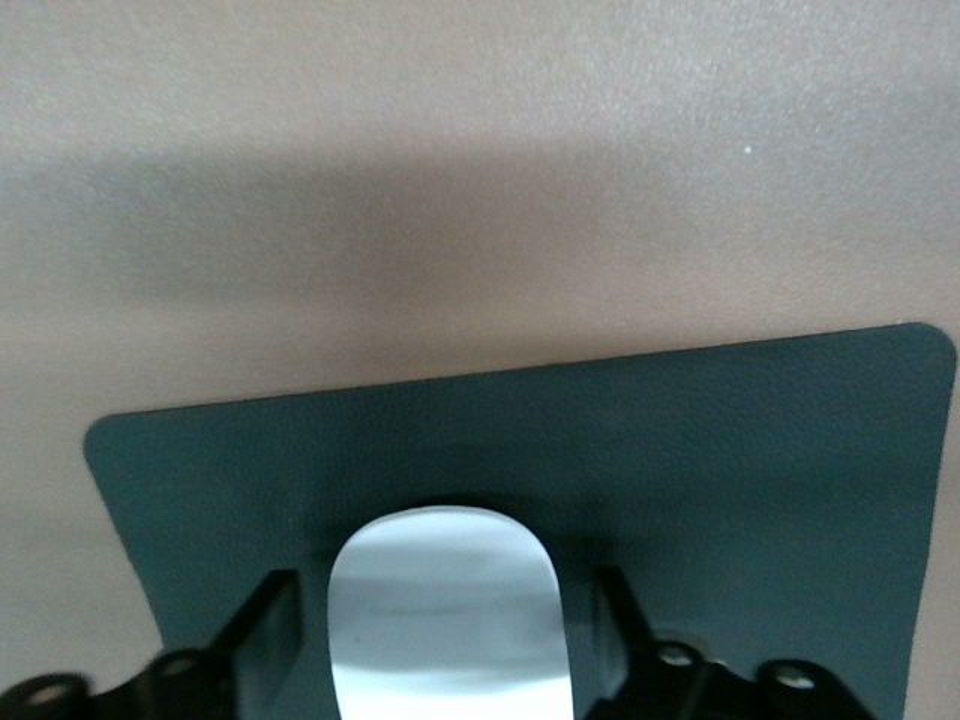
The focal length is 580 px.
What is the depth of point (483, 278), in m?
0.132
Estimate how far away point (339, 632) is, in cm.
15.4
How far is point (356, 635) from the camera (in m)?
0.155
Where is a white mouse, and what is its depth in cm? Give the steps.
Location: (446, 621)
Endpoints: (327, 612), (563, 612)
Span in pixels = 563 - 327 = 236 px
Real span: about 6.2 cm
Distance from the camera = focal length * real span / span in pixels = 580 * 6.2 / 236 = 15.2 cm
